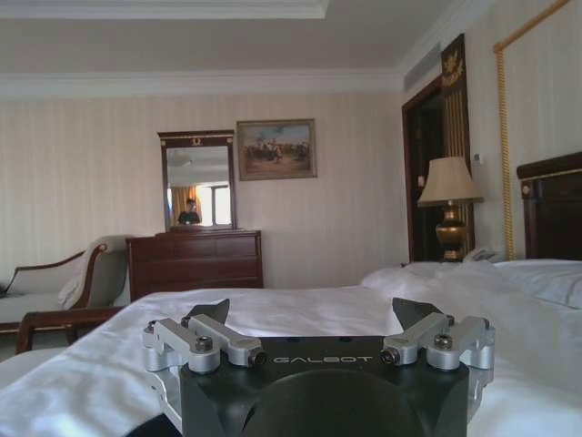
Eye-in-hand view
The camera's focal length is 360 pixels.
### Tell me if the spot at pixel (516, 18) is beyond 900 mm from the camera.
Yes.

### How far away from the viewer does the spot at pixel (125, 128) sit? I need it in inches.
140.3 in.

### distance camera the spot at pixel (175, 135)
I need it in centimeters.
351.8 cm.

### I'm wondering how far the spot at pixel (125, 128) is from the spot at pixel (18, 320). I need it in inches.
76.2 in.

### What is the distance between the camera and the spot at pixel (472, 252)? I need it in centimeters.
225.8 cm.

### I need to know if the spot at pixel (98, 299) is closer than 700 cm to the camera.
Yes.

